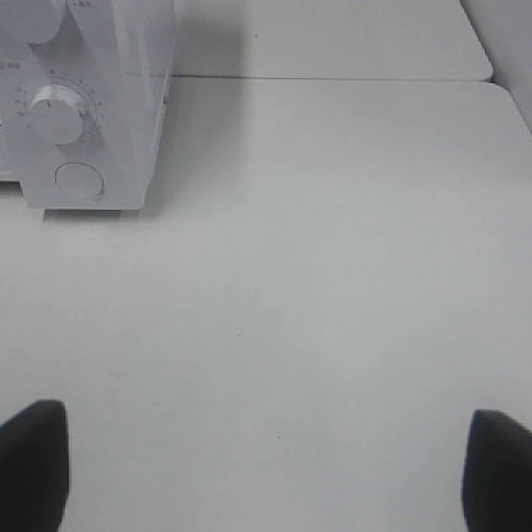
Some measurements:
How far in front of the tool tip does the microwave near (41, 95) sit along the gripper's axis, ignoring sideways offset? Give it in inches. Leave out the unit. Answer: 13.7
In 3D, how far are the fingertips from the round button near (78, 179)? Give it in inches. Leave out the unit. Answer: 16.4
Work out how much the end effector should move sideways and vertically to point at the microwave. Give it in inches. Leave out the unit. Use signs: + is right and down. Answer: -5.8, -1.4
